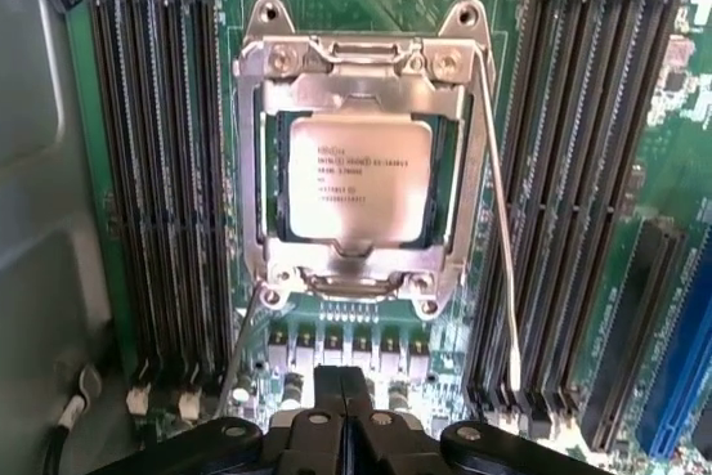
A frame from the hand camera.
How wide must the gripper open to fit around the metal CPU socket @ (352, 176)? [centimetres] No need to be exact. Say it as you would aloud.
four centimetres

